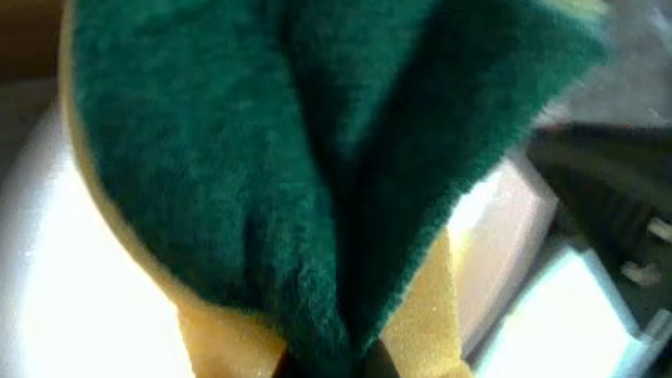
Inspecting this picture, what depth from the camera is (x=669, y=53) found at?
0.330 meters

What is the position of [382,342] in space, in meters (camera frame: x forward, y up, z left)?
(0.092, -0.023, -0.007)

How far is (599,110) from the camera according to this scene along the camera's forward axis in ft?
0.981

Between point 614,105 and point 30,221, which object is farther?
point 614,105

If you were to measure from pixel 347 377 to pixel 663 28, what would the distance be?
0.318 m

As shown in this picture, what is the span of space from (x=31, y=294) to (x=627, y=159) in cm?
16.9

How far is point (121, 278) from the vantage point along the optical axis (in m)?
0.171

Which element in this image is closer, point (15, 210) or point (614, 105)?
point (15, 210)

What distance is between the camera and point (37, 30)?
0.138 meters

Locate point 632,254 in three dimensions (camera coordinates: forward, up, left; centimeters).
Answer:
(17.2, -1.9, -8.6)

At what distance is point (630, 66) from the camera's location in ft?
1.005

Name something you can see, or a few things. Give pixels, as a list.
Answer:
- sponge (305, 143)

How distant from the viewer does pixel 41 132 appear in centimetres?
14.6

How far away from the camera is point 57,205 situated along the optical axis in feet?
0.505

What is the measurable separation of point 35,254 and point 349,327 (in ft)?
0.346

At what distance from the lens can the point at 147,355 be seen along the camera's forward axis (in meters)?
0.185

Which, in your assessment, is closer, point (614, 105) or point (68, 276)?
point (68, 276)

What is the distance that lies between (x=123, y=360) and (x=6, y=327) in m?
0.036
